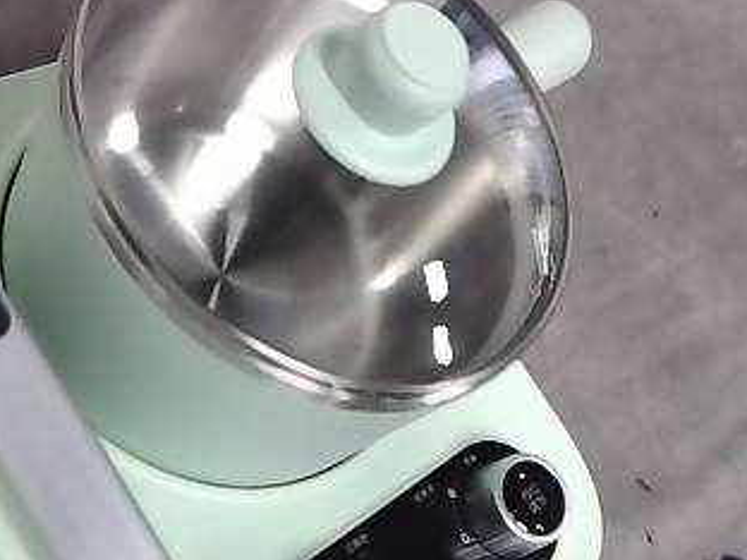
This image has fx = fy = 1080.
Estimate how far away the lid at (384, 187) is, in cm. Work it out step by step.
Real span ≈ 15.4 cm
Edge pixels: (77, 19), (558, 282)
Apparent span = √((558 − 77)² + (282 − 19)²) = 548 px
Distance = focal length × real span / apparent span = 1080 × 15.4 / 548 = 30.4 cm
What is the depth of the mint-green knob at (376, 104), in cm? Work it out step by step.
Real span ≈ 4.3 cm
Edge pixels: (310, 131), (468, 69)
Apparent span = √((468 − 310)² + (131 − 69)²) = 170 px
Distance = focal length × real span / apparent span = 1080 × 4.3 / 170 = 27.3 cm
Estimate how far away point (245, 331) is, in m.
0.266
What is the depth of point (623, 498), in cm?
49.3
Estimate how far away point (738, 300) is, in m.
0.584
